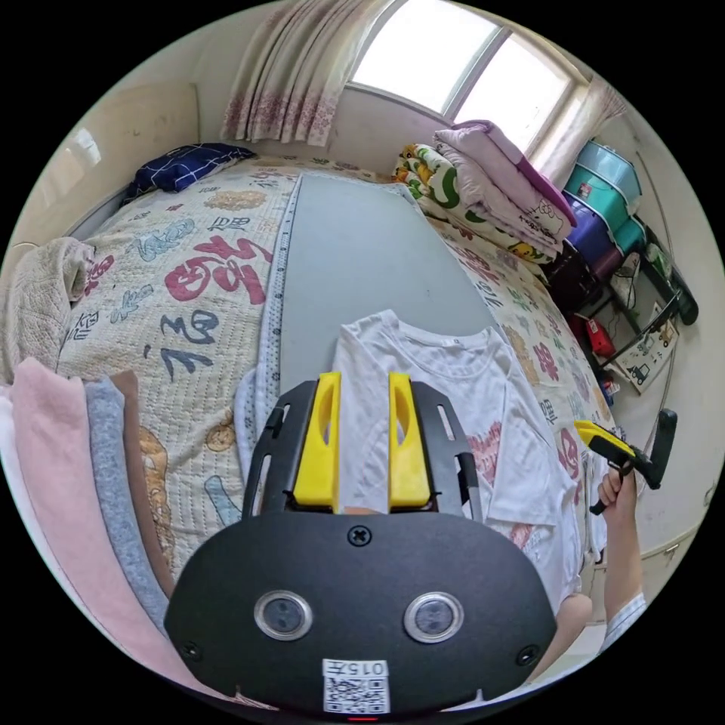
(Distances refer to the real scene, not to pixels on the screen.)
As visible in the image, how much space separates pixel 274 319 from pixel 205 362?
4.20 inches

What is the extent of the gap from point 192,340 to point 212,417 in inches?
4.37

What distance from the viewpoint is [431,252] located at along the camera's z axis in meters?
0.51

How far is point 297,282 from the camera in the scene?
11.73 inches

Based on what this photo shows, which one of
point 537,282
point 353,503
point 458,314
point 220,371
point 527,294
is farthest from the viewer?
point 537,282

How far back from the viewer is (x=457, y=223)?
0.75 m

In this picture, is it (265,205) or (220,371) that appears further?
(265,205)

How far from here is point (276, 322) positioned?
0.26 m

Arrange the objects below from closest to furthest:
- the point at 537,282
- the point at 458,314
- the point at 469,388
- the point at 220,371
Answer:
the point at 220,371 < the point at 469,388 < the point at 458,314 < the point at 537,282

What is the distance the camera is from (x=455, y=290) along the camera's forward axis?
0.44m

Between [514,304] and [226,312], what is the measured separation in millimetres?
767

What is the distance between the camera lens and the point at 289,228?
375mm

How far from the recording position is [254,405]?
212 mm

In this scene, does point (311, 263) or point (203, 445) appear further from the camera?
point (311, 263)

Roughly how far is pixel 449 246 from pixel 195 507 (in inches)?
34.48

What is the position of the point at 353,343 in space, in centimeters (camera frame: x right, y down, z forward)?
(-1.2, -3.1, 24.4)

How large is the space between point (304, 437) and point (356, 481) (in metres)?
0.13

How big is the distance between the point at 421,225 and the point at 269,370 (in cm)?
69.6

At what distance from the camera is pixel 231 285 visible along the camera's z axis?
275 mm

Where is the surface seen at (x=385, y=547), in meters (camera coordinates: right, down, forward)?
(0.005, 0.045, 0.042)

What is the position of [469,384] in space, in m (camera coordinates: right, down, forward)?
(0.163, 0.022, 0.304)

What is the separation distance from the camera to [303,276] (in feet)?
1.01
